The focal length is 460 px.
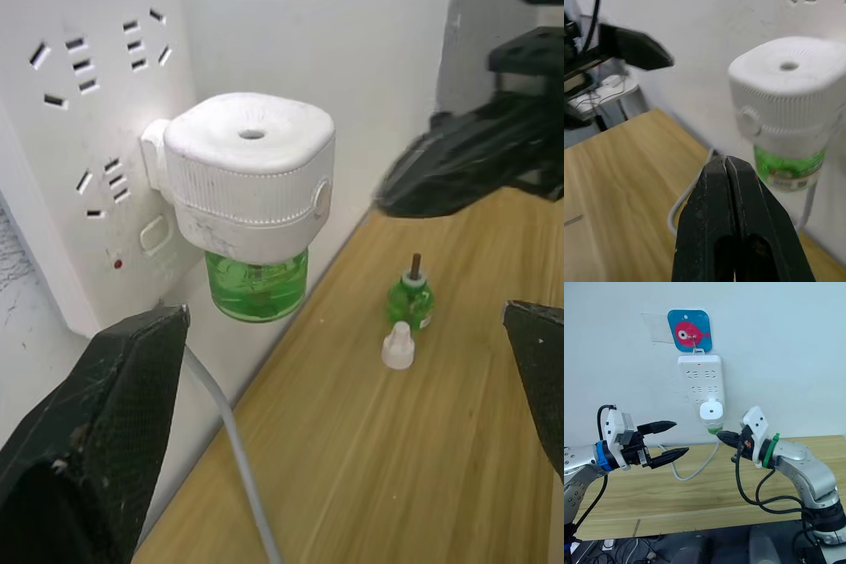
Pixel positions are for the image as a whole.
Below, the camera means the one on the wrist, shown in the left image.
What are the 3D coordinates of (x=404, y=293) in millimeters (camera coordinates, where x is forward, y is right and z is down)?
(398, 107, 9)

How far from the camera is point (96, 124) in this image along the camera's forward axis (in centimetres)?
16.4

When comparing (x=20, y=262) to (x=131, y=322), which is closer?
(x=131, y=322)

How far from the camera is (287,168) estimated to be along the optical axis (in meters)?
0.15

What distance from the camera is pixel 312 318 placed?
44.7 centimetres

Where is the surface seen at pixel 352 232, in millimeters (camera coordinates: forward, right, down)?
(553, 84, -59)

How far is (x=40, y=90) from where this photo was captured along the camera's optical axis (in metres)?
0.14

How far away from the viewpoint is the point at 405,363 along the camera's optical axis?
0.39 meters

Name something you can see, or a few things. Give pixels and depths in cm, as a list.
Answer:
- green bottle (254, 282): 19.1 cm
- heater (249, 159): 15.2 cm
- loose whitish cap (398, 348): 38.2 cm

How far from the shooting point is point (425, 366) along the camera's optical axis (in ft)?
1.27

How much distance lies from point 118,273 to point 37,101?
0.07m

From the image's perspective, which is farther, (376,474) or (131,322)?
(376,474)

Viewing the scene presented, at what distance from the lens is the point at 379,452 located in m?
0.34

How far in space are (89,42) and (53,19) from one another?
14 millimetres

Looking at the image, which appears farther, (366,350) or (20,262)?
(366,350)

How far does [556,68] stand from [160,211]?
0.17 meters

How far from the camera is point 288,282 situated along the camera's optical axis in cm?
19.8

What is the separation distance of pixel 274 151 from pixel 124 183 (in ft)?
0.21
